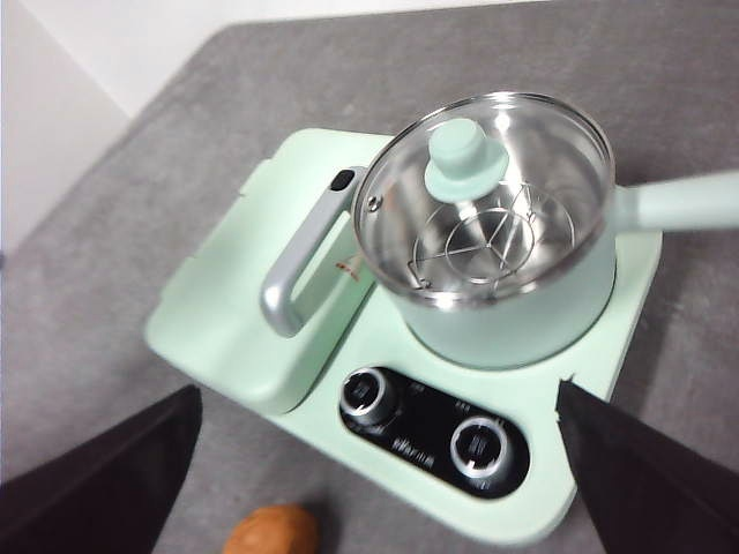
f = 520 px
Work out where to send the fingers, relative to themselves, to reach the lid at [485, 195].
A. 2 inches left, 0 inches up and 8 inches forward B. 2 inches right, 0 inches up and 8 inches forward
B
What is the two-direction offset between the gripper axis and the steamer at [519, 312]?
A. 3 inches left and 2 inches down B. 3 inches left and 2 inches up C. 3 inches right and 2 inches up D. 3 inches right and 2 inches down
D
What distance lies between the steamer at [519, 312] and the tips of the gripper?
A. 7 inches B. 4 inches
A
